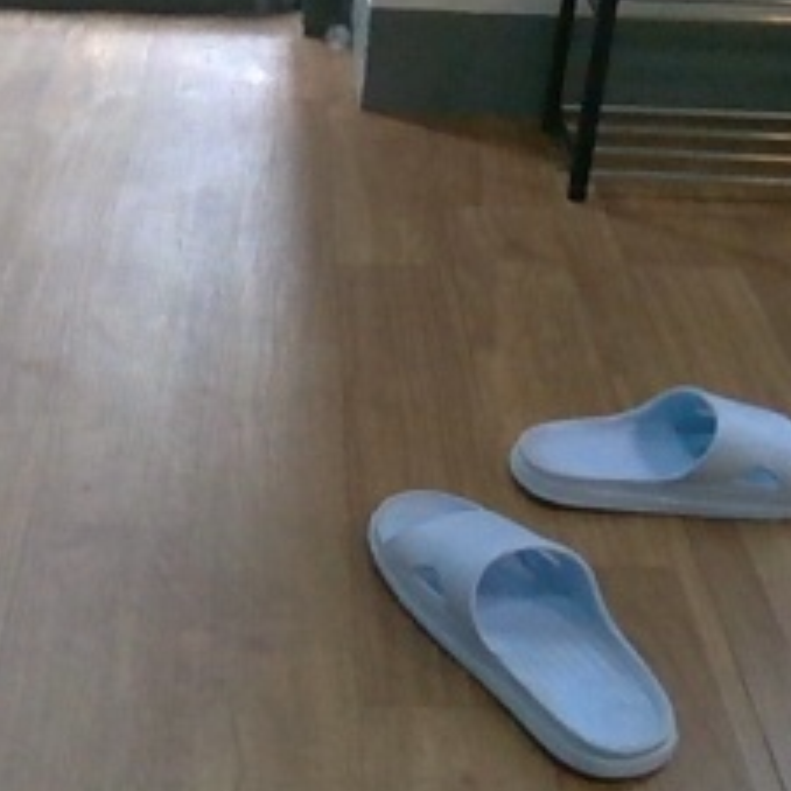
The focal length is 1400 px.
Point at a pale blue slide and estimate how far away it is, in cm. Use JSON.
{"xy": [505, 596], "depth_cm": 83.8}
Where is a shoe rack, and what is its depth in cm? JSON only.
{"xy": [621, 141], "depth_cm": 151.7}
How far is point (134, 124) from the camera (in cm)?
155.5
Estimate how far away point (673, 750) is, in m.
0.760
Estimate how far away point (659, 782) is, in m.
0.743
